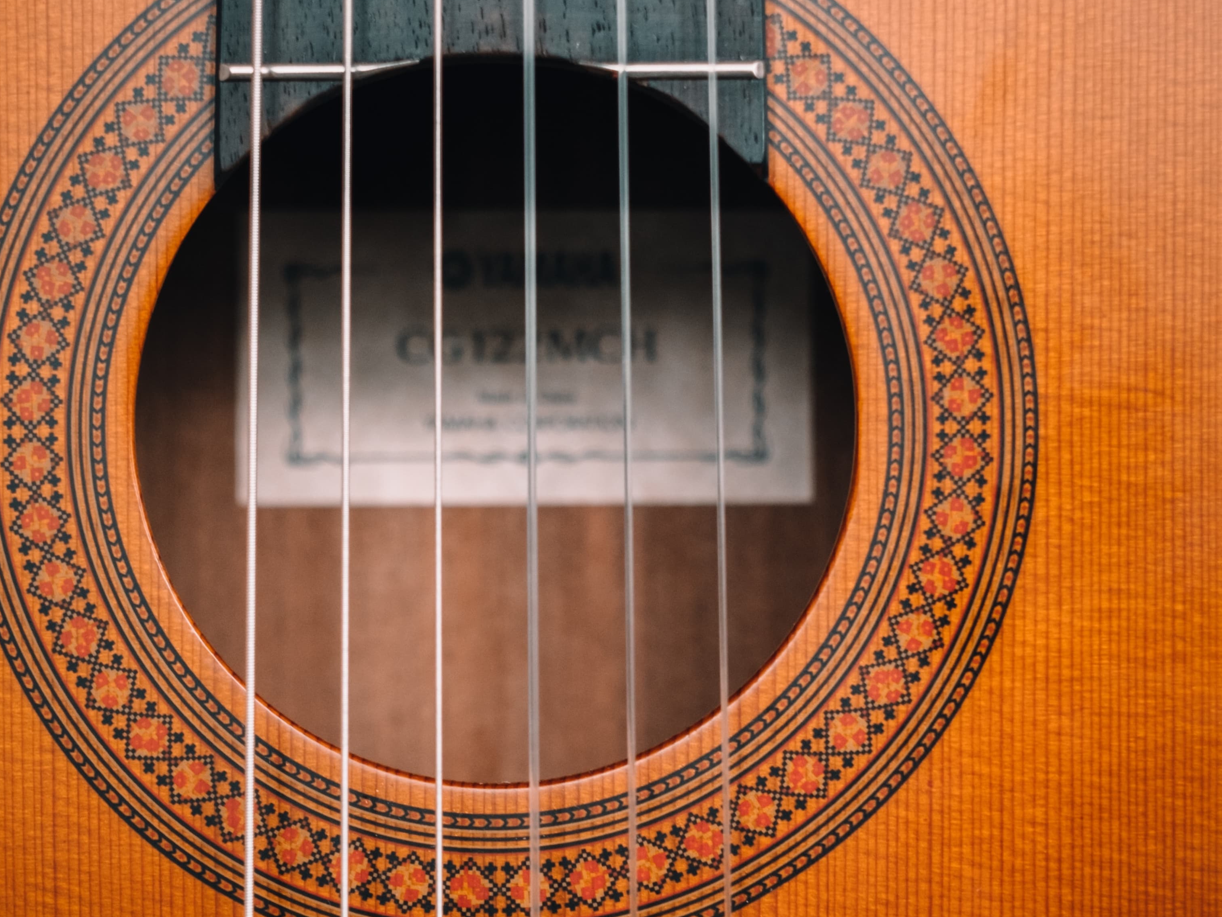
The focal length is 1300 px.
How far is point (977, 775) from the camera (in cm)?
14.0
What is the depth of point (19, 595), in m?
0.142
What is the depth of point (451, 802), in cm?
14.0
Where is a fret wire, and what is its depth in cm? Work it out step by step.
Location: (375, 68)
Endpoints: (217, 68), (764, 68)
Size in pixels = 764 - 217 = 547 px
Actual size ≈ 6.1 cm
Depth = focal length * actual size / size in pixels = 1300 * 6.1 / 547 = 14.5 cm
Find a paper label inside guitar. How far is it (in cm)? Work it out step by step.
Location: (560, 364)
Endpoints: (264, 359), (810, 368)
Size in pixels = sqrt((810 - 264)^2 + (368 - 359)^2) = 546 px
Actual size ≈ 8.5 cm
Depth = focal length * actual size / size in pixels = 1300 * 8.5 / 546 = 20.2 cm
